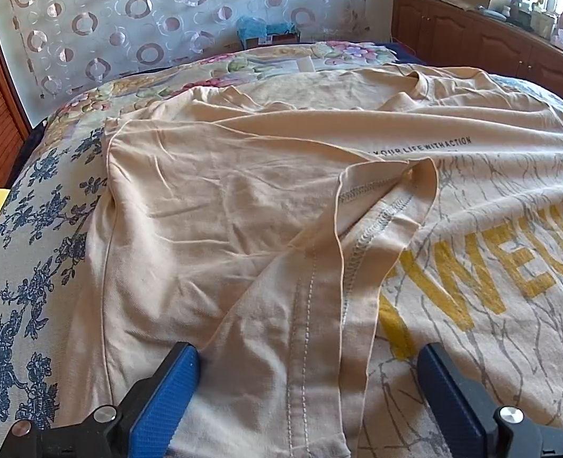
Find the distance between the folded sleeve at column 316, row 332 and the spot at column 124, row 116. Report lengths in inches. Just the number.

9.3

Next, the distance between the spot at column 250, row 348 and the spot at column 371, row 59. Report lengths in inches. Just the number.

48.9

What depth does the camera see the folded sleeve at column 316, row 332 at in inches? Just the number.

4.2

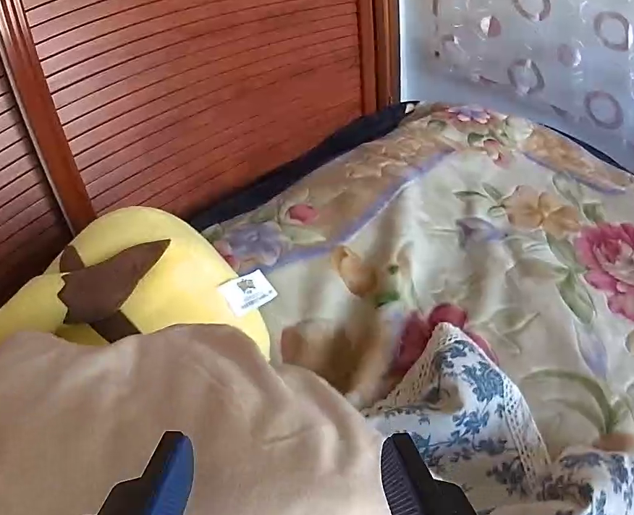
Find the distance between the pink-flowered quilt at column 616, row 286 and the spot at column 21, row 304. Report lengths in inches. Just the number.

30.3

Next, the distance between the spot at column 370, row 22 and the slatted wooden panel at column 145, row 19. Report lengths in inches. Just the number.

19.7

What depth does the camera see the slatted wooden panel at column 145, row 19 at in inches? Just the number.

20.7

